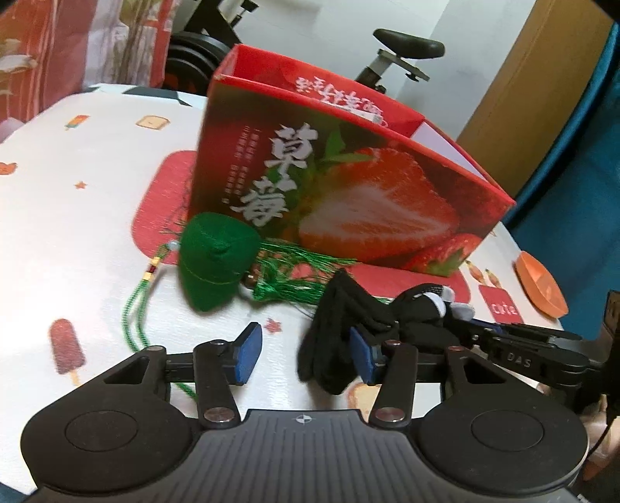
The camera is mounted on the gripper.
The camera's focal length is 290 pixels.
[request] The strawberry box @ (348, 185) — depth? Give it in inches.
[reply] Roughly 8.2 inches
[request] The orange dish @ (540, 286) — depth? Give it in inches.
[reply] Roughly 15.7 inches
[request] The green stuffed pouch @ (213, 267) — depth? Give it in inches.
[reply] Roughly 6.3 inches
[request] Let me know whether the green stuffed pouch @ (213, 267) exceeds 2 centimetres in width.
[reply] Yes
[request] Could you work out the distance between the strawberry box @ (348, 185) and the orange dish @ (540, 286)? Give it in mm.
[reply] Roughly 453 millimetres
